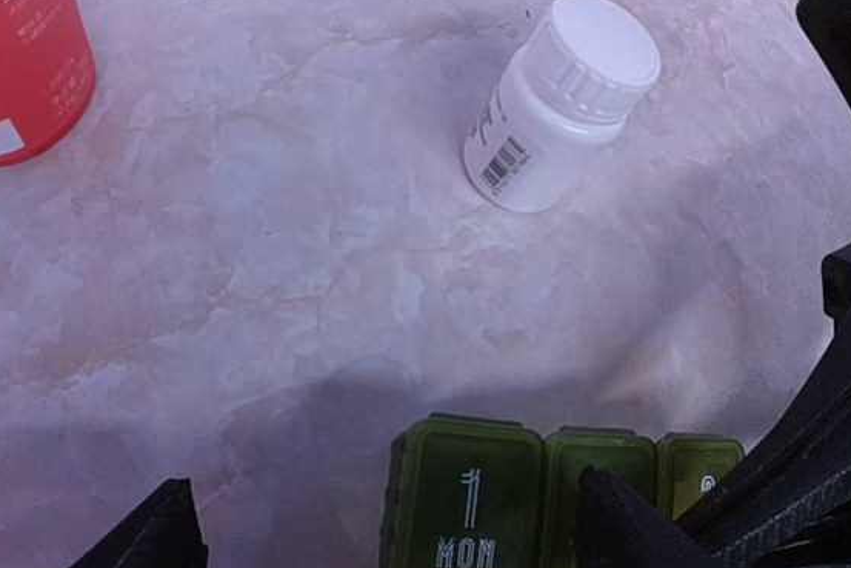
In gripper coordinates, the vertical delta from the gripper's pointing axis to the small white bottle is 6.7 centimetres up.
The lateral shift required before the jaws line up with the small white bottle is 4.0 centimetres to the right.
